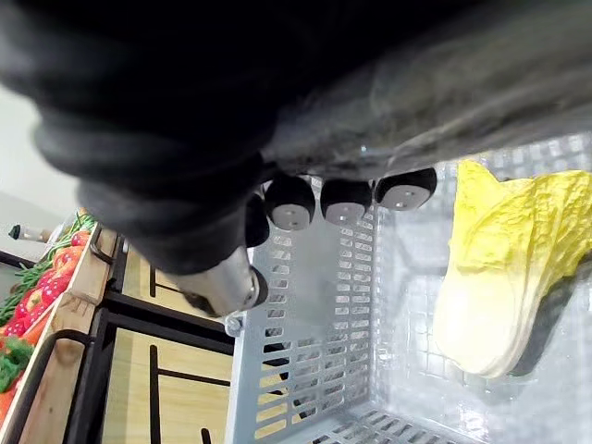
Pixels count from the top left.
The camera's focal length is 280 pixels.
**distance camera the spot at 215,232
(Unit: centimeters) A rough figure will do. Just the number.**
7

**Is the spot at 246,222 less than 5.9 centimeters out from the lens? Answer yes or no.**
No

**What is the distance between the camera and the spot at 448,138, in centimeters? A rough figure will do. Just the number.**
7

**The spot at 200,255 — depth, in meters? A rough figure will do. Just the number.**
0.07

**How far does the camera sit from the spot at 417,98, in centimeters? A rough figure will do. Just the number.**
6

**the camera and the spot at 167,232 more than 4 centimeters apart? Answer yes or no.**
Yes

